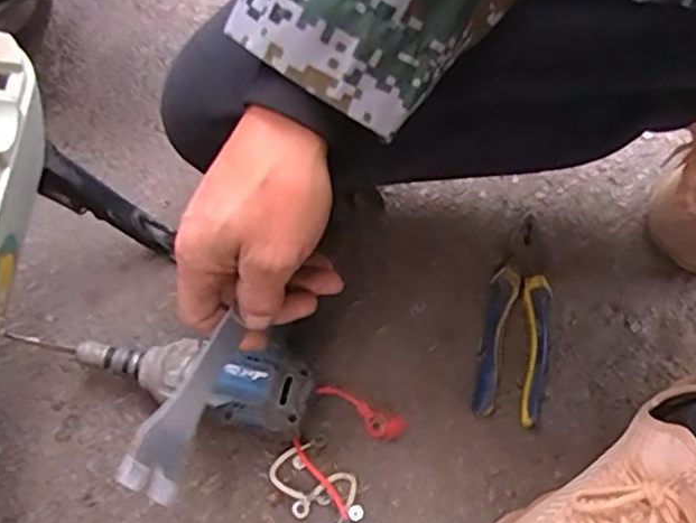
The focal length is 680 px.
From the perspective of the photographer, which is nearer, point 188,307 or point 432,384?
point 188,307

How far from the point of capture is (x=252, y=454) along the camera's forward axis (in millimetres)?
518

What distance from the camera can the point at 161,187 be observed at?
0.636 m

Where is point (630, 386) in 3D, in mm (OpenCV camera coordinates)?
(229, 102, 548)

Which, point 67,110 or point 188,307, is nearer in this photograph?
point 188,307

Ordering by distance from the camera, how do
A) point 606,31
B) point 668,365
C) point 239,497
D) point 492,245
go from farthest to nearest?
point 492,245, point 668,365, point 239,497, point 606,31

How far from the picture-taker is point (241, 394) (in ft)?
1.593

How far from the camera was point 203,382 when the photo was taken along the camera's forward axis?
1.256 ft

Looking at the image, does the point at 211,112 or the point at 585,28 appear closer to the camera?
the point at 585,28

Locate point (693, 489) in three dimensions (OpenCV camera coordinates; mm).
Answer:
(204, 135, 398)

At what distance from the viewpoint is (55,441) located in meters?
0.521

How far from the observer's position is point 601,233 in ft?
2.028

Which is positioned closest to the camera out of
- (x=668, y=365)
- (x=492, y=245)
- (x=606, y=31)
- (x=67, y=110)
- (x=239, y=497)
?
(x=606, y=31)

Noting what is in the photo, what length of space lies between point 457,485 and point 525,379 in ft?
0.335

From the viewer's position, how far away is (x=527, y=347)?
1.832 feet

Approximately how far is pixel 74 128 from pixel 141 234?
0.556ft

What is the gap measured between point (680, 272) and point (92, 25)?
64.4 centimetres

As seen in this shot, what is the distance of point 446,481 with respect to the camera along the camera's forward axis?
512mm

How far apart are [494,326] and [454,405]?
0.074 metres

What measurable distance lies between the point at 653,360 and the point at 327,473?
0.283m

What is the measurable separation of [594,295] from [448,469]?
0.202m

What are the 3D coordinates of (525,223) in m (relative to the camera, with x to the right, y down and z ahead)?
(0.160, -0.034, 0.611)

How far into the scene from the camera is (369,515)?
0.498 meters
